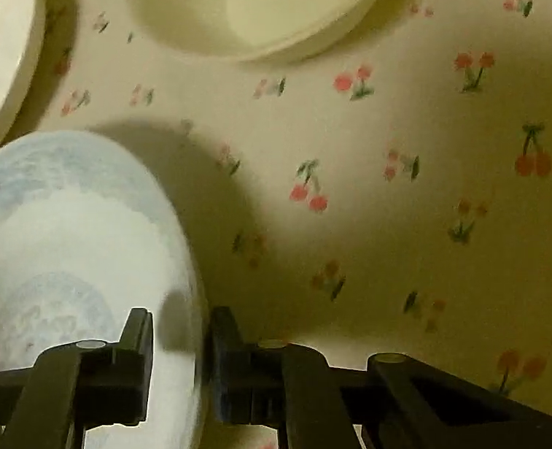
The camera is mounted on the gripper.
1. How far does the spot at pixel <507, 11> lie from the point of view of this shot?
approximately 6.5 in
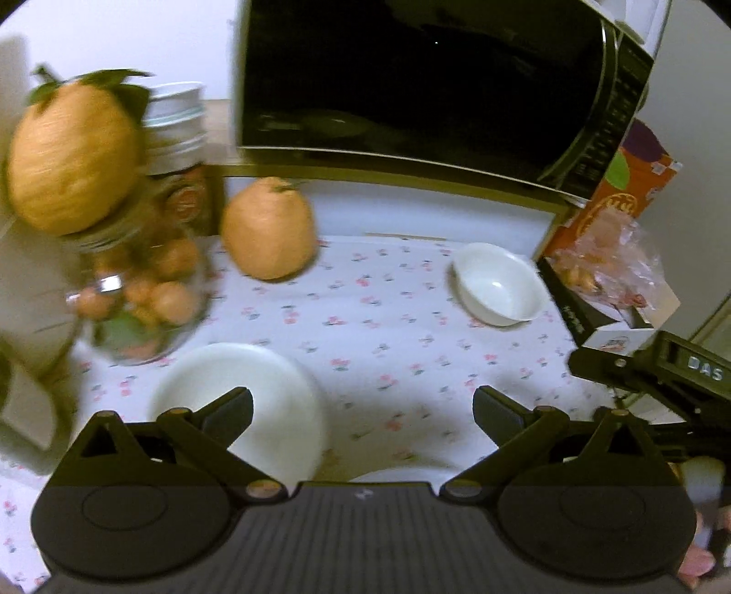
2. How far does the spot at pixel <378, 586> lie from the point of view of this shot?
approximately 1.4 in
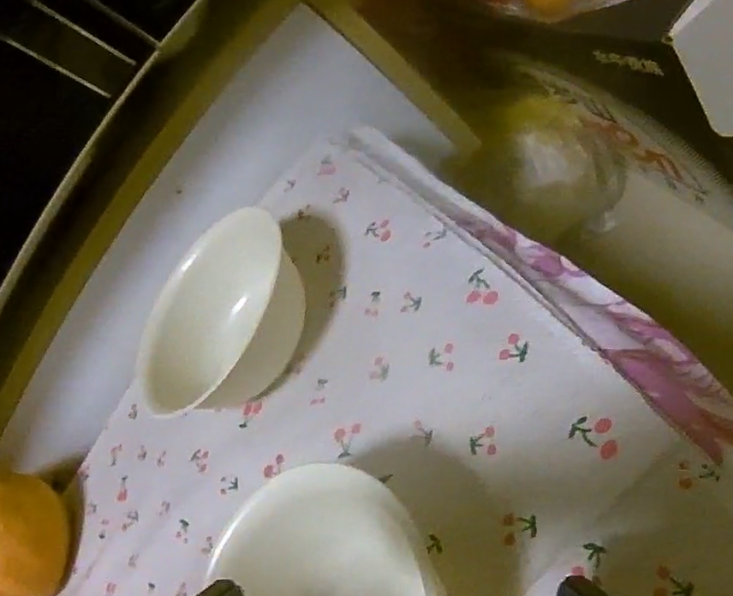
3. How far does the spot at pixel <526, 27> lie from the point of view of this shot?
approximately 18.9 in
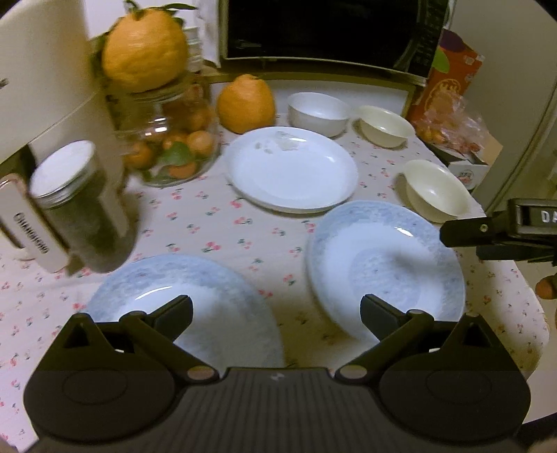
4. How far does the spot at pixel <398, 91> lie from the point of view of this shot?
approximately 19.1 in
